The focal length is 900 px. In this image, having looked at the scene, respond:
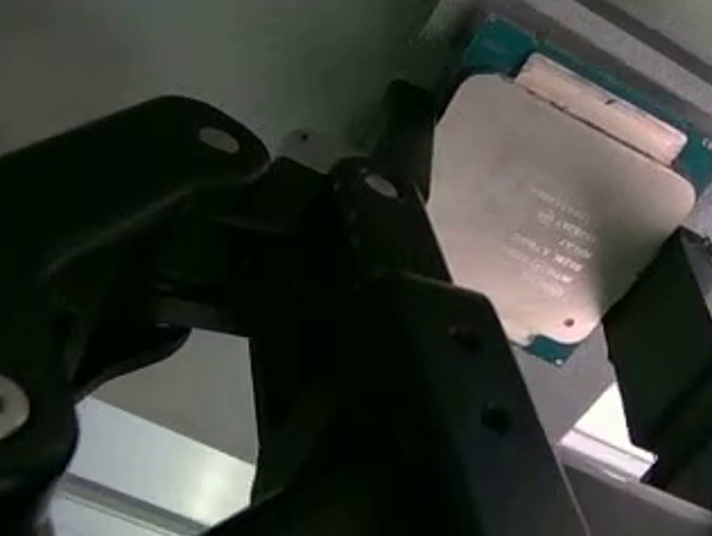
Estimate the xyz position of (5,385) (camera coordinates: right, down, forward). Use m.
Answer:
(-0.025, 0.009, 0.070)

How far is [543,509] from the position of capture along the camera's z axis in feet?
0.24

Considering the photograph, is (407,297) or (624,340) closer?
(407,297)

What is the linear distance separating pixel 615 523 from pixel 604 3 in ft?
0.29

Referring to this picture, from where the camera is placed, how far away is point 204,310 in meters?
0.11

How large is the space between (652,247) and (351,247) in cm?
6.8

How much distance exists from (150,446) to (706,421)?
14.7 centimetres

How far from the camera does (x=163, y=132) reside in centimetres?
10.7

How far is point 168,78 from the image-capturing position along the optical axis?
0.16m

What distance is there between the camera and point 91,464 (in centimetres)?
23.5

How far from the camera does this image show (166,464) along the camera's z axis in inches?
9.10

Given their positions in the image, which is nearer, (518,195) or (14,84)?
(518,195)

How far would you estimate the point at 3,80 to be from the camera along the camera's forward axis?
0.554 feet

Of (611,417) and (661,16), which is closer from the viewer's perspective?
(661,16)

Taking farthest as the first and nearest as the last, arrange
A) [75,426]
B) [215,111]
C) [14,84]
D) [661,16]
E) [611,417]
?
[611,417], [14,84], [661,16], [215,111], [75,426]

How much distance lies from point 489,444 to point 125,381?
14.7 cm

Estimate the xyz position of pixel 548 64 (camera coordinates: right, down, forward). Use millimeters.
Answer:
(29, -31, 132)

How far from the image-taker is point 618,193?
141 millimetres

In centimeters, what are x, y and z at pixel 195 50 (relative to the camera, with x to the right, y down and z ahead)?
(-2.7, -3.8, 16.0)

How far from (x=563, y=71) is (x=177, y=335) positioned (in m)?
0.07

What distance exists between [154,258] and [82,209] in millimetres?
16

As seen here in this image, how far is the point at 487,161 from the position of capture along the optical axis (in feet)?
0.46

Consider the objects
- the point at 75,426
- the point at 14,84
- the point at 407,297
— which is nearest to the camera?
the point at 75,426
